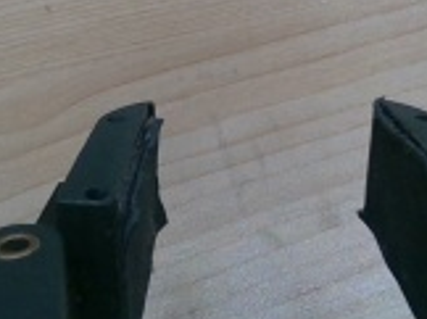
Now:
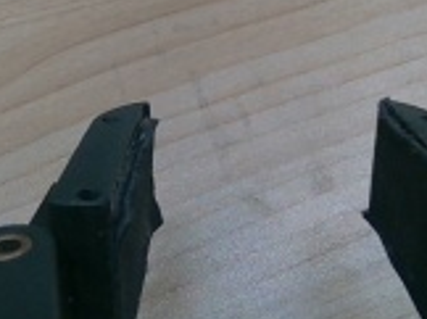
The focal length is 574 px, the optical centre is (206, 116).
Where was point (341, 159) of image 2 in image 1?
[347, 198]
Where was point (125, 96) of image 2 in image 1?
hidden
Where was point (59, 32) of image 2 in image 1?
[94, 76]
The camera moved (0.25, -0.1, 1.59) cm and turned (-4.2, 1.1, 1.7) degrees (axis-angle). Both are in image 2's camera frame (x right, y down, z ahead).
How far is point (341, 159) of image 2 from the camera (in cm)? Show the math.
Match in image 1: (347, 198)
Lens distortion: small
With the camera's turn undone = (347, 198) rotated by (4.2, -1.1, -1.7) degrees = (336, 151)
Parallax in y = 151 - 159 = -8 px, too small to triangulate
Estimated depth ≈ 14.2 cm
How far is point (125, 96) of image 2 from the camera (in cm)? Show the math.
Match in image 1: hidden, so can't triangulate
Estimated depth ≈ 15.2 cm
